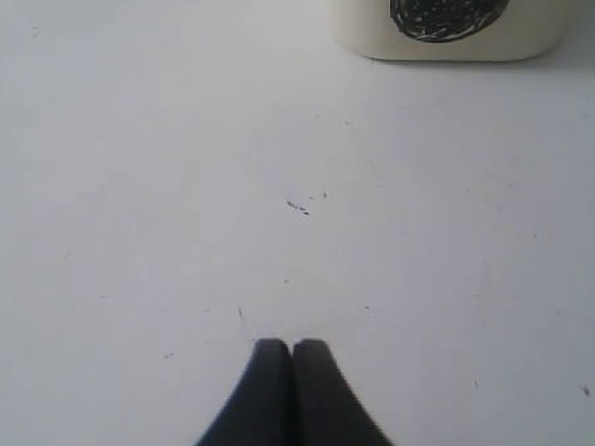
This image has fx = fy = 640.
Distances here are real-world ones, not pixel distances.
point (518, 251)–point (28, 42) distance: 33.8 centimetres
point (200, 114) distance from point (560, 351): 22.8 centimetres
depth to point (28, 42): 42.9 centimetres
depth of point (200, 114): 37.5 centimetres
distance from camera to point (415, 278): 28.9 centimetres
